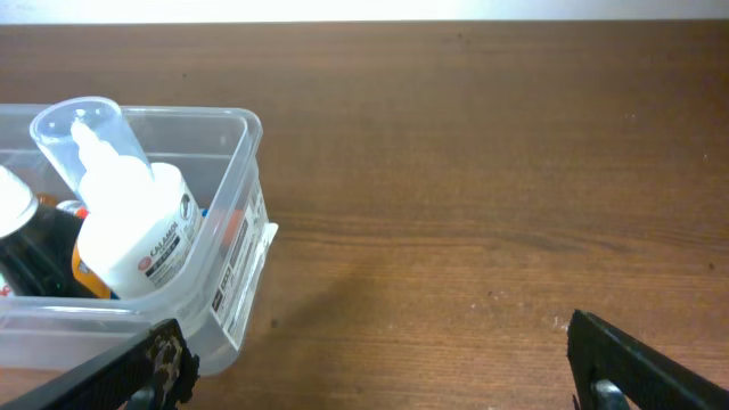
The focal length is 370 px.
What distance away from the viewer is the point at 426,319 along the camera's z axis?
233mm

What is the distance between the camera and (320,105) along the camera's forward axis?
1.320 ft

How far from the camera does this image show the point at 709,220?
0.921 feet

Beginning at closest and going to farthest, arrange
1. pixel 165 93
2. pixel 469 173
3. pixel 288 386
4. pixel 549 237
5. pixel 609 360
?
pixel 609 360 → pixel 288 386 → pixel 549 237 → pixel 469 173 → pixel 165 93

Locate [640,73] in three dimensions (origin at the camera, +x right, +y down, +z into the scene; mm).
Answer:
(330, -153, 431)

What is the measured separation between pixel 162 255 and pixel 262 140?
0.699ft

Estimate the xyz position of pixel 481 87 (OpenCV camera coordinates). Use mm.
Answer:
(137, -133, 420)

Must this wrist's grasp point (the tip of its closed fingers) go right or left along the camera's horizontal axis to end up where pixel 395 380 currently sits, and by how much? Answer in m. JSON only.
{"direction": "right", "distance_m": 0.020}

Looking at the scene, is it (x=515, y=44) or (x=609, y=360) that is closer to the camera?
(x=609, y=360)

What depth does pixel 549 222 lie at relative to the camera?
0.930ft

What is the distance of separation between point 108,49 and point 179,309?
1.726ft

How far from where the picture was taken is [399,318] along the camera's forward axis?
0.768ft

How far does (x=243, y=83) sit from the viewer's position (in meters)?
0.437

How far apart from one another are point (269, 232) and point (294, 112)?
0.178 meters

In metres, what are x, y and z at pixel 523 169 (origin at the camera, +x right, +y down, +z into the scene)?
(0.143, -0.030, 0.326)

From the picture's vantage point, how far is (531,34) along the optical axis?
0.509m

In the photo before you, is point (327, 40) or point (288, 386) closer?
point (288, 386)

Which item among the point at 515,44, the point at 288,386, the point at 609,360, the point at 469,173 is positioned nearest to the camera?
the point at 609,360

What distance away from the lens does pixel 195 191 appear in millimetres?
264

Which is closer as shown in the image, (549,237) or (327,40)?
(549,237)

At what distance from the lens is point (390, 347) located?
0.221 metres

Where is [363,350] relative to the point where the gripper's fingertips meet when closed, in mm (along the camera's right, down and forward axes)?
(2, 53, 126)

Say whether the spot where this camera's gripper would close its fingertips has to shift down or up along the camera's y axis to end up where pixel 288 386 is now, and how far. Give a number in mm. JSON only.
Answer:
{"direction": "down", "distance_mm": 68}

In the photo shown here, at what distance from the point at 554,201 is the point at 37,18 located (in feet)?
2.548

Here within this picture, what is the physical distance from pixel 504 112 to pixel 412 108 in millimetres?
95

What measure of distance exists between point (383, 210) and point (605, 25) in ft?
1.579

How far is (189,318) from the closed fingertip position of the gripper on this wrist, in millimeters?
97
